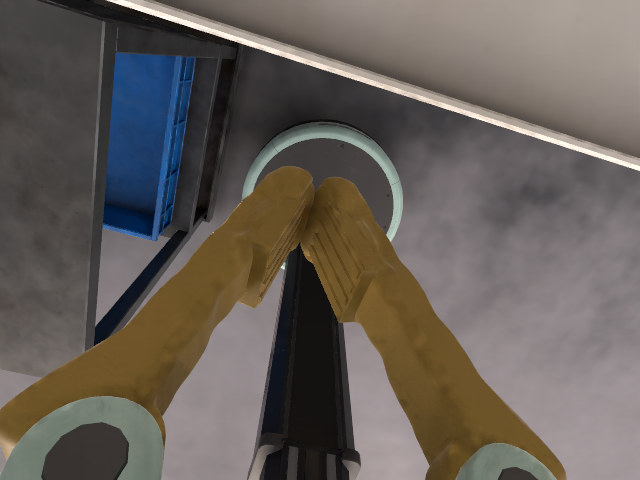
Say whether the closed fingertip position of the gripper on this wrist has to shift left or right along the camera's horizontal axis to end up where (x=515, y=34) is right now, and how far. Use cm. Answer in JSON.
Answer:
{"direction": "right", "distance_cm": 9.2}

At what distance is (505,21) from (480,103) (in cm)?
3.5

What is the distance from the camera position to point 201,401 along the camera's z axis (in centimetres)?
156.8

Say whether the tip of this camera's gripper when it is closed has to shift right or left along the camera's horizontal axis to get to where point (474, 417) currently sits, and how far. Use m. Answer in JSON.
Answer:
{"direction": "right", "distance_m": 0.033}

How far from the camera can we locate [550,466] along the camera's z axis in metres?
0.070

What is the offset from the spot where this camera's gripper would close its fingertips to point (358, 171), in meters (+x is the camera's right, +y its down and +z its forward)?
(0.101, -0.160, 0.851)

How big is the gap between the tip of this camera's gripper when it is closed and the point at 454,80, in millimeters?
105

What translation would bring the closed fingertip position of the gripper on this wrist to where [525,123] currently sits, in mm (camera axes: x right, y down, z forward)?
(90, -37, 30)

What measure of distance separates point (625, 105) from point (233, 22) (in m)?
0.188

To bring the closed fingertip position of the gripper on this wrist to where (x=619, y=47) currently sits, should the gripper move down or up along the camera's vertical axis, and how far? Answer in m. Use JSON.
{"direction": "up", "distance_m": 0.076}

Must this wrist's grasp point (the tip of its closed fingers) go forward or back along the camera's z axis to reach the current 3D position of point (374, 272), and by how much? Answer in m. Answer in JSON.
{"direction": "back", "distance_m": 0.034}

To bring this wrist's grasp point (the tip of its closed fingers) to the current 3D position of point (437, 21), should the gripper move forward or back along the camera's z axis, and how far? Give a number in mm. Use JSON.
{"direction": "forward", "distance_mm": 40}

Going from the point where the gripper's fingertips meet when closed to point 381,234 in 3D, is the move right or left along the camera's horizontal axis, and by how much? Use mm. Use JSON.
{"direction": "right", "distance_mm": 22}

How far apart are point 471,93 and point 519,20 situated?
3.5 centimetres

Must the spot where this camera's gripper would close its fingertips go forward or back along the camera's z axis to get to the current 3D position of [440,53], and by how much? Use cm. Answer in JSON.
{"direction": "forward", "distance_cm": 4.5}

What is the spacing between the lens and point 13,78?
1.337ft

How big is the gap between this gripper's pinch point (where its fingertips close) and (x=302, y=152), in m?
0.857

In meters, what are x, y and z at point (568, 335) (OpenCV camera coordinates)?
(0.907, 0.349, 1.441)

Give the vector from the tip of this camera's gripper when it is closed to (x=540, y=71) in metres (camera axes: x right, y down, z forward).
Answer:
(0.107, -0.067, 0.048)

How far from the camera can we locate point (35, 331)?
537 mm
